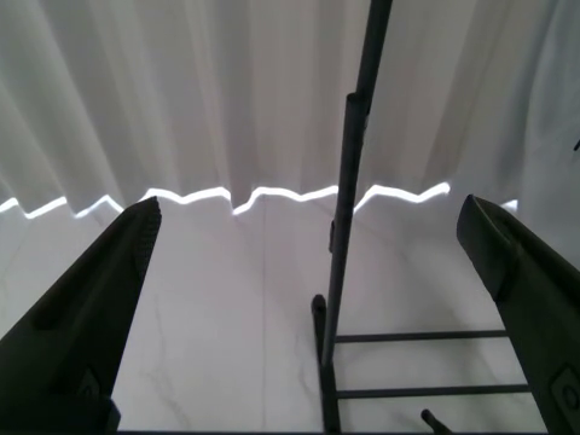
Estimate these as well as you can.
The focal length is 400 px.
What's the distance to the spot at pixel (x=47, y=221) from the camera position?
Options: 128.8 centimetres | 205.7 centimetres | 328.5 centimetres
128.8 centimetres

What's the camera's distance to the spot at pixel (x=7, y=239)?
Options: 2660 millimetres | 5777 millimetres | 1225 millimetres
1225 millimetres

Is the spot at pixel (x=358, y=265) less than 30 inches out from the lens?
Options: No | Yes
No

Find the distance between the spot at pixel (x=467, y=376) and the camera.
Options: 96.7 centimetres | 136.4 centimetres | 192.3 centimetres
96.7 centimetres

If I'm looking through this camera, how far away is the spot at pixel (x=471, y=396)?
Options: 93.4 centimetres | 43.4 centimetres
93.4 centimetres

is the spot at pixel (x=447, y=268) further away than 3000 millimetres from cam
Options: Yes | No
No

